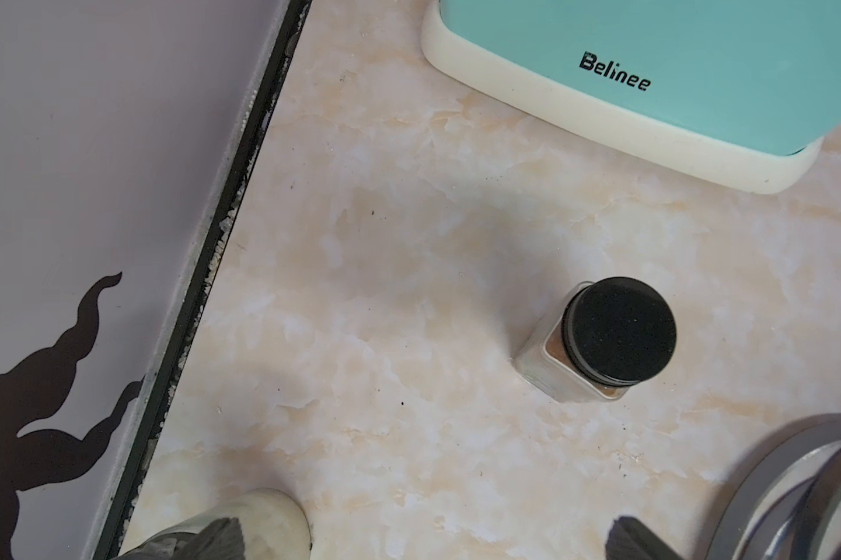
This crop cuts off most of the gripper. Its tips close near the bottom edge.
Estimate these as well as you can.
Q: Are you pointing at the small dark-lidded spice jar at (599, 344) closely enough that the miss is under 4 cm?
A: No
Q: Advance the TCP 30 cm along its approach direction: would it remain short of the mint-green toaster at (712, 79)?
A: No
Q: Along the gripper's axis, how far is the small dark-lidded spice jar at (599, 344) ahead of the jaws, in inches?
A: 3.0 in
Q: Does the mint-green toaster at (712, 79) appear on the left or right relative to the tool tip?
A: Right
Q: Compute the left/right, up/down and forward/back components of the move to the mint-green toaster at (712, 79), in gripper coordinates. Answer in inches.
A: 6.3 in right, then 4.0 in up, then 7.2 in forward
